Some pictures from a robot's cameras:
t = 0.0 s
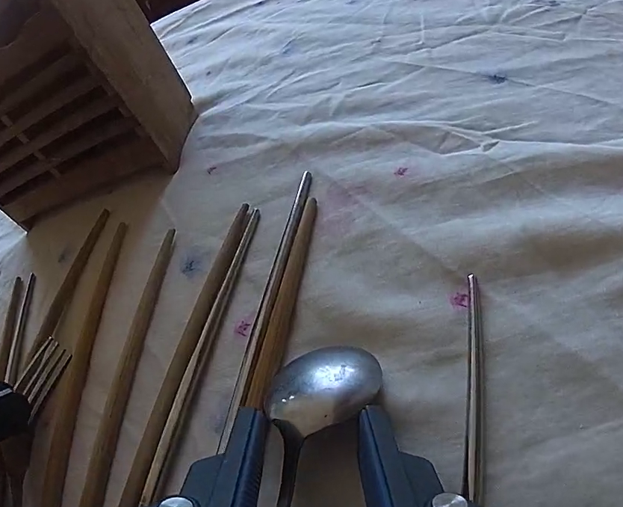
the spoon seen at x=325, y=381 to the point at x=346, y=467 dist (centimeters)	2.5
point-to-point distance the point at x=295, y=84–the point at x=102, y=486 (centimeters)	22.3
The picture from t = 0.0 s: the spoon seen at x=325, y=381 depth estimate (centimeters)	12.4
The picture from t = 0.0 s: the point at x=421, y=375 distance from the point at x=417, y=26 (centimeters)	21.5
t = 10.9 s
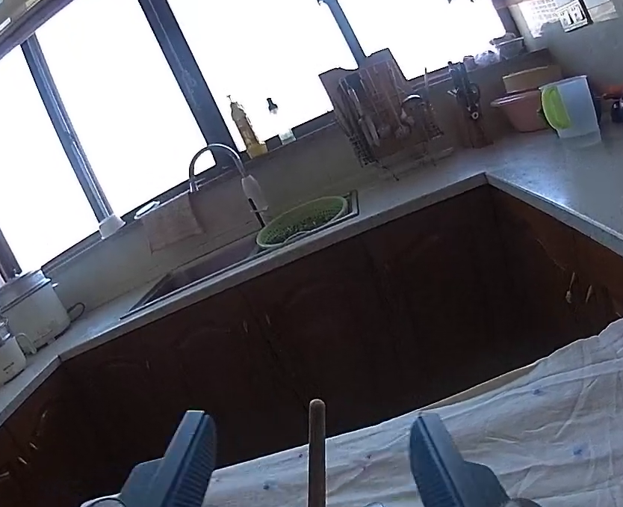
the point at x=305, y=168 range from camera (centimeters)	165.7
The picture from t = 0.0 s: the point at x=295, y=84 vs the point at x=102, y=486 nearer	point at x=102, y=486
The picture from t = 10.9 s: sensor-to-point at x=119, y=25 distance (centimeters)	175.9
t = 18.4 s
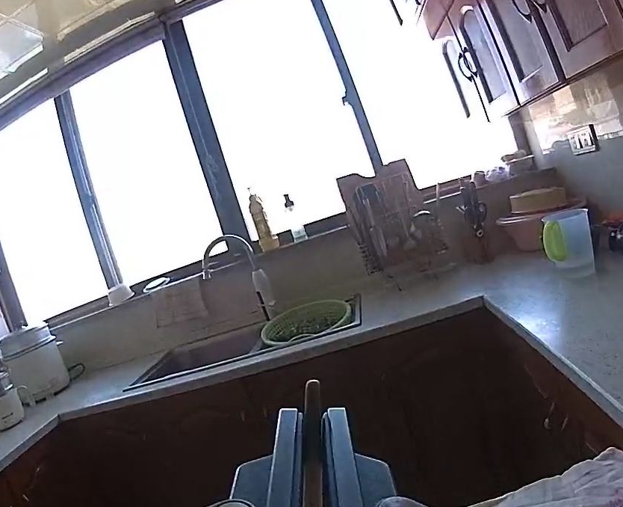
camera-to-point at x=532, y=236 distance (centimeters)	141.0
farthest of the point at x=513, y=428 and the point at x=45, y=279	point at x=45, y=279
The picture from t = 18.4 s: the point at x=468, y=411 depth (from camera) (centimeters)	120.7
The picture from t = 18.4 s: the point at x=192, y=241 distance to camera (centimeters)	201.3
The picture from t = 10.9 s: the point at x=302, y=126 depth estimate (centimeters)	175.1
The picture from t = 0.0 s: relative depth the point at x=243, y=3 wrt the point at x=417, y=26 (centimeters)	13.4
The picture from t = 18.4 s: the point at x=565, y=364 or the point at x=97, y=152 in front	point at x=565, y=364
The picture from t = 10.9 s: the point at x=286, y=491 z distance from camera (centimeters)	40.6
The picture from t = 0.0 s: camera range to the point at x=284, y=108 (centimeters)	24.0
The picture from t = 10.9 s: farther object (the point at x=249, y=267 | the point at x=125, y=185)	point at x=125, y=185
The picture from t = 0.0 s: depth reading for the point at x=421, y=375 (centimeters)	12.6
